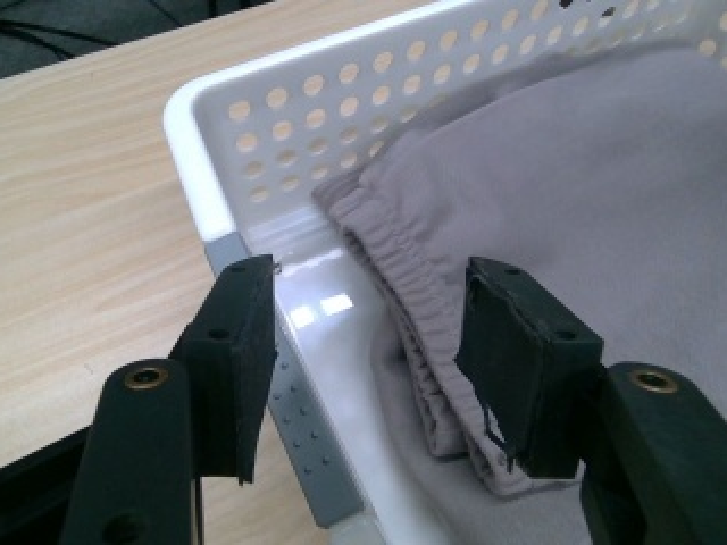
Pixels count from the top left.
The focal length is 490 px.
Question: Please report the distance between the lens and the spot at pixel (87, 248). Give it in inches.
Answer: 9.0 in.

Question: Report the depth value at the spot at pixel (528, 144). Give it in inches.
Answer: 8.5 in.

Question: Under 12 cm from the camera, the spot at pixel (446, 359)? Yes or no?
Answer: No.

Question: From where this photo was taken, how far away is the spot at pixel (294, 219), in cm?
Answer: 23.6 cm.

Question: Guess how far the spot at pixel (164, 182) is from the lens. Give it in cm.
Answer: 24.8 cm.

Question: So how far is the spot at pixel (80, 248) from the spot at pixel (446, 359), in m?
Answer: 0.178 m.

